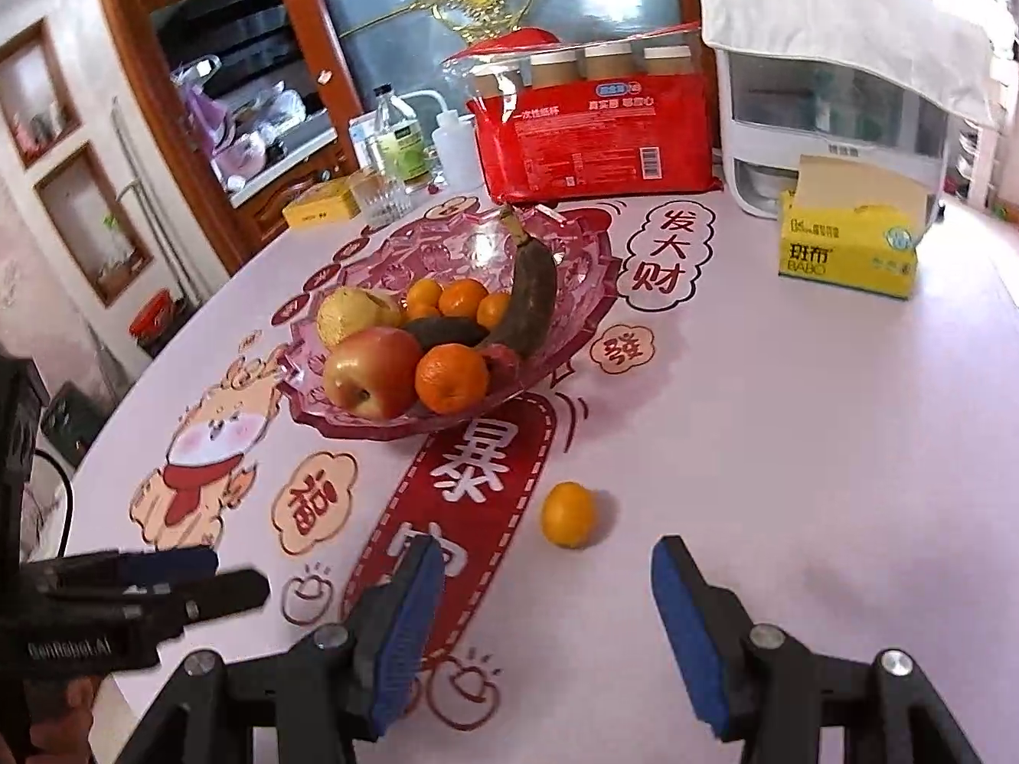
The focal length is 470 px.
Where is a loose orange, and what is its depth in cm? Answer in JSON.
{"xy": [567, 514], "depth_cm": 24.9}
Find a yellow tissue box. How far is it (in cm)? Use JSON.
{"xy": [847, 249], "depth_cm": 32.4}
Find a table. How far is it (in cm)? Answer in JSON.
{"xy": [812, 432], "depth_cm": 27.7}
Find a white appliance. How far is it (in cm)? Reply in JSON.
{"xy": [837, 102], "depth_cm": 30.7}
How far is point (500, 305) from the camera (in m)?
0.364
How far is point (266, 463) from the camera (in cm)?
36.3
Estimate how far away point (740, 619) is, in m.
0.083
